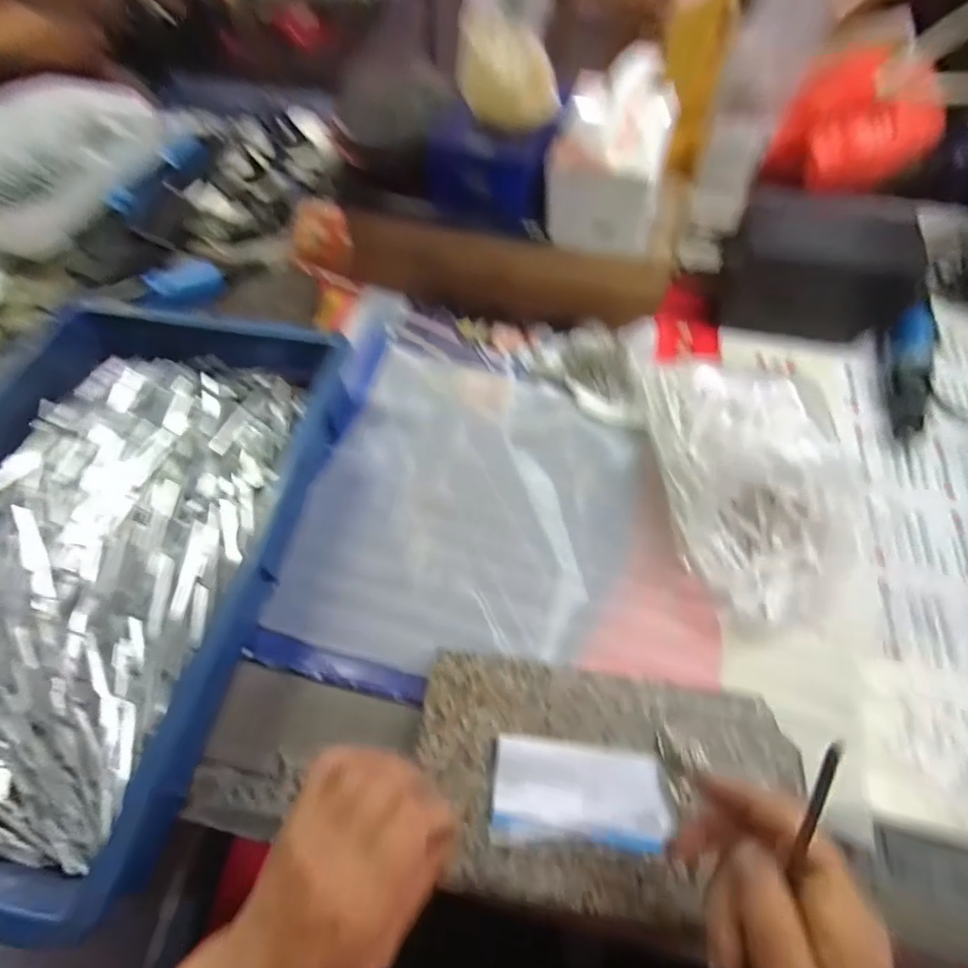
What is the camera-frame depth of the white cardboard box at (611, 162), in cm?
46.0
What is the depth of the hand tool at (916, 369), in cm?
51.9
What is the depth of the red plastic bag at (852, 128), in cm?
64.9
